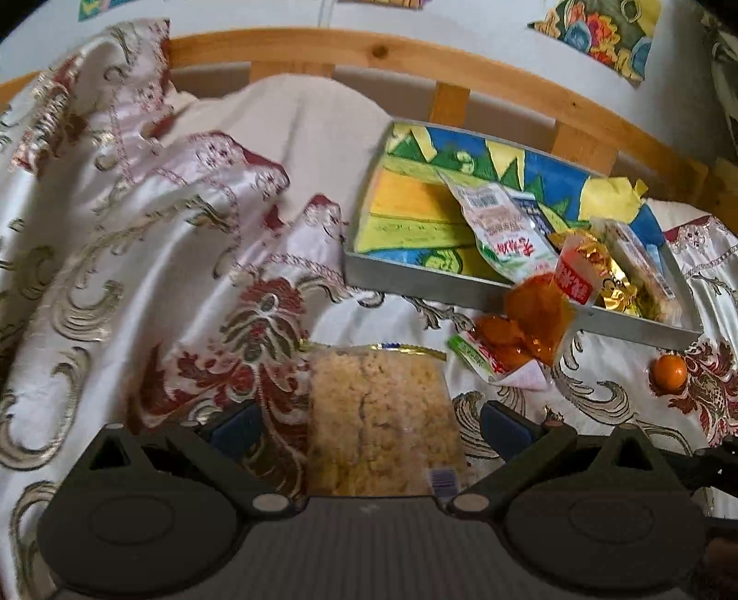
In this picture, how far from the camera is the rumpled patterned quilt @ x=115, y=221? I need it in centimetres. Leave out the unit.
18.1
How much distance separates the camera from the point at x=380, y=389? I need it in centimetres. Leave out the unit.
17.5
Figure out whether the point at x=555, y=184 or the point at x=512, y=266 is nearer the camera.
point at x=512, y=266
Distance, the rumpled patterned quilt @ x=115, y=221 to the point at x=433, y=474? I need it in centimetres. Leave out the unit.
25.2
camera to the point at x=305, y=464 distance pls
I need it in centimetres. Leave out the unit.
15.5
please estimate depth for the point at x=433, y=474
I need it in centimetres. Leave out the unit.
14.4
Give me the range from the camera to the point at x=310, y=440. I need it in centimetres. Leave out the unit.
15.2
